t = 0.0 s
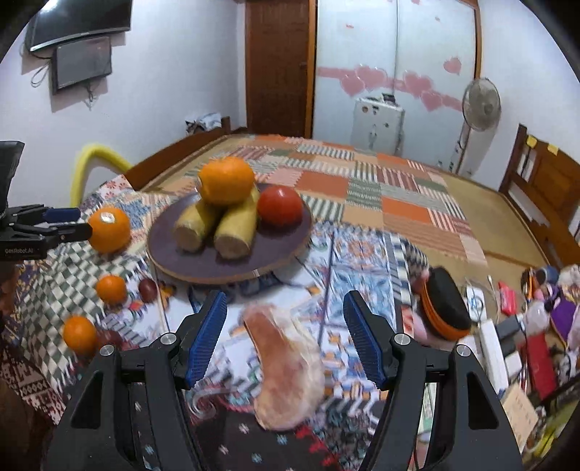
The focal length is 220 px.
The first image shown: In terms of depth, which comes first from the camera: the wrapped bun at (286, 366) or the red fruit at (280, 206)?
the wrapped bun

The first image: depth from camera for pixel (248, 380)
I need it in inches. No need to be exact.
around 6 inches

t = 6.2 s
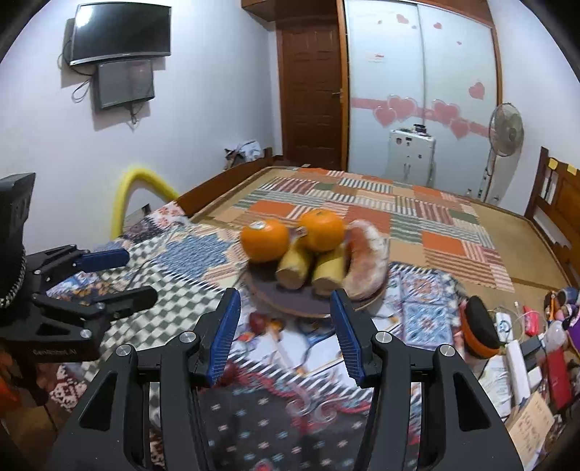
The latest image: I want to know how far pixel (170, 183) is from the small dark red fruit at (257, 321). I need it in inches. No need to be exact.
around 60 inches

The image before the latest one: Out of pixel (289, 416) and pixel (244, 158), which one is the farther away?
pixel (244, 158)

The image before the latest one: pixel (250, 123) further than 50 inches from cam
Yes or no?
yes

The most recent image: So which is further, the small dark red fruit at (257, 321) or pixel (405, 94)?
pixel (405, 94)

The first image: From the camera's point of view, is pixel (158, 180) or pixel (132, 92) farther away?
pixel (132, 92)

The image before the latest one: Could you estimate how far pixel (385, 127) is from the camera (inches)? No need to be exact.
around 54 inches

